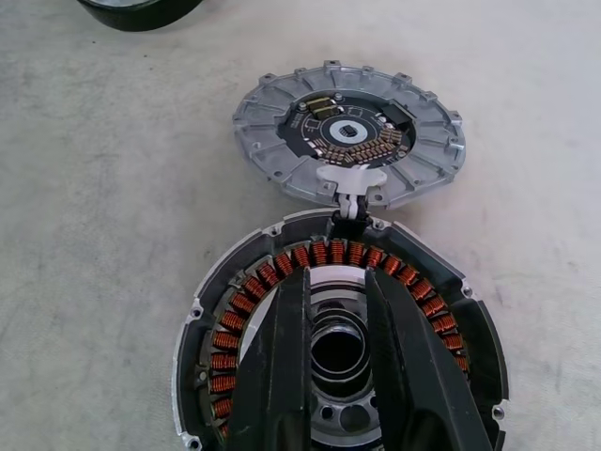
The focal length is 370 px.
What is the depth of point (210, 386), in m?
0.104
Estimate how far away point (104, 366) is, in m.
0.123
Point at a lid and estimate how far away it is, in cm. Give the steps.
Location: (334, 129)
Edge pixels: (234, 129), (463, 137)
Size in the image = sqrt((463 - 234)^2 + (137 - 129)^2) = 229 px
True size ≈ 8.8 cm
Distance = focal length * true size / size in the image = 370 * 8.8 / 229 = 14.2 cm
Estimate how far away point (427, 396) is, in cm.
6.0
